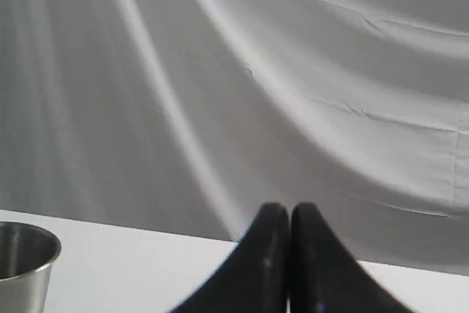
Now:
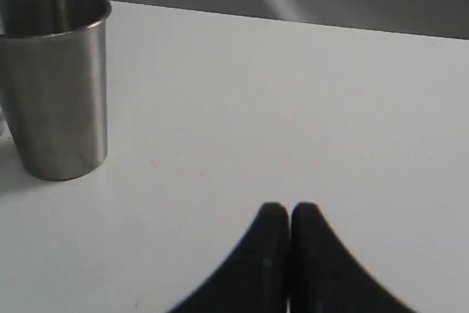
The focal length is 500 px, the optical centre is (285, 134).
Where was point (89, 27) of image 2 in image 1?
[37, 270]
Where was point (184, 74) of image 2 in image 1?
[125, 299]
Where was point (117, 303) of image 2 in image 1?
out of view
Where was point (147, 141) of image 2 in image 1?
out of view
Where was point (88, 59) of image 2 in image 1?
[29, 302]
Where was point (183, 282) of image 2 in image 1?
out of view
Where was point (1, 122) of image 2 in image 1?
out of view
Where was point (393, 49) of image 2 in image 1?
hidden
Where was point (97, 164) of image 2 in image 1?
out of view
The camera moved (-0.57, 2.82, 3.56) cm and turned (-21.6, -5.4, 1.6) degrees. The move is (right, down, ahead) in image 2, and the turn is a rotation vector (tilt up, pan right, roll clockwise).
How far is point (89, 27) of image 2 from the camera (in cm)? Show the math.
Match in image 1: (37, 270)
Lens distortion: small
Corrected for the turn = (37, 270) rotated by (21.6, 5.4, -1.6) degrees = (101, 82)
Parallax in y = 82 − 27 = 55 px
Pixels from centre = 82 − 134 = -52 px
Depth = (focal length × move down − pixels from centre × move ahead) ÷ parallax = (500 × 2.82 − (-52) × 3.56) ÷ 55 = (1410 − (-185.12)) ÷ 55 = 1595.12 ÷ 55 = 29.0 cm
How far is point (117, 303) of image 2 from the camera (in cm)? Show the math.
Match in image 1: out of view, so can't triangulate
Estimated depth ≈ 26.6 cm
